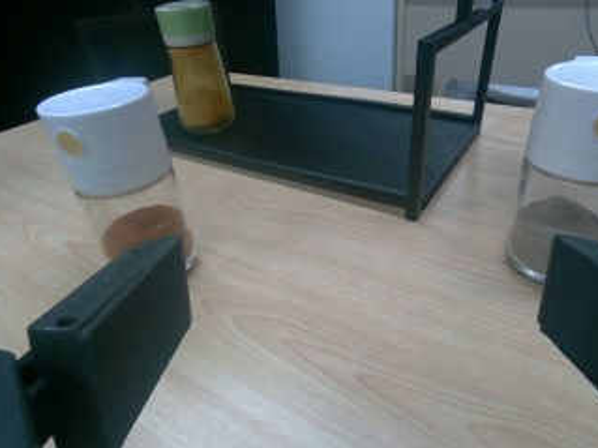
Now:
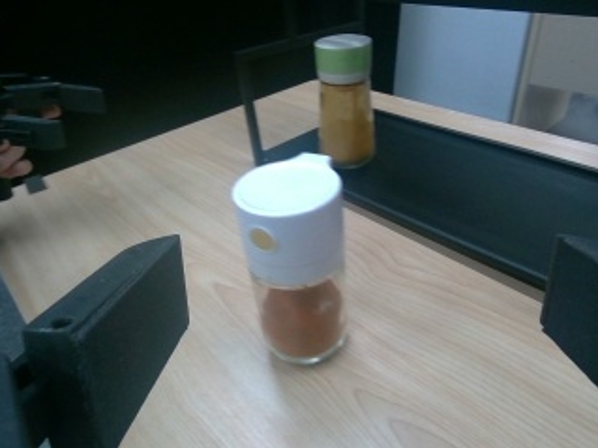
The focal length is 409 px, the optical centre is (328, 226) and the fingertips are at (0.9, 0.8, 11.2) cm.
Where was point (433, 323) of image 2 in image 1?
[282, 239]
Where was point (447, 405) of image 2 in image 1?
[291, 296]
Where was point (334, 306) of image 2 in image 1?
[174, 224]
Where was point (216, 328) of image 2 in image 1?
[68, 276]
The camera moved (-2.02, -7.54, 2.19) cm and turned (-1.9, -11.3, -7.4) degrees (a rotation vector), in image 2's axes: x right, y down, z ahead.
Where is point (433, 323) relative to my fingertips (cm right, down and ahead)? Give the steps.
Same point in image 1: (282, 239)
Lens distortion: small
Corrected for the turn = (282, 239) rotated by (1.9, 11.3, 7.4) degrees = (362, 225)
Parallax in y = 225 - 323 = -98 px
Pixels from centre = 225 - 226 = -1 px
Depth = (focal length · move down - pixels from centre · move ahead) / parallax = (409 · (-7.54) - (-1) · 2.19) / (-98) = (-3083.86 - (-2.19)) / (-98) = -3081.67 / (-98) = 31.4 cm
Right of the camera = (x - centre x) · depth / focal length = (433 - 328) · 31.4 / 409 = 8.1 cm
Down from the camera = (y - centre y) · depth / focal length = (323 - 226) · 31.4 / 409 = 7.4 cm
Offset = (right, down, depth) - fingertips = (8.1, 7.4, 31.4) - (0.9, 0.8, 11.2) = (7.2, 6.6, 20.2) cm
Between the fingers? no
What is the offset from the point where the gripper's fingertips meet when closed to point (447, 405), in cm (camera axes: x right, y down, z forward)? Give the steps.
Same point in image 1: (291, 296)
Lens distortion: small
Corrected for the turn = (291, 296) rotated by (1.9, 11.3, 7.4) degrees = (364, 282)
Parallax in y = 282 - 405 = -123 px
Pixels from centre = 282 - 226 = 56 px
Depth = (focal length · move down - pixels from centre · move ahead) / parallax = (409 · (-7.54) - 56 · 2.19) / (-123) = (-3083.86 - 122.64) / (-123) = -3206.5 / (-123) = 26.1 cm
Right of the camera = (x - centre x) · depth / focal length = (447 - 328) · 26.1 / 409 = 7.6 cm
Down from the camera = (y - centre y) · depth / focal length = (405 - 226) · 26.1 / 409 = 11.4 cm
Offset = (right, down, depth) - fingertips = (7.6, 11.4, 26.1) - (0.9, 0.8, 11.2) = (6.7, 10.6, 14.9) cm
Between the fingers? no
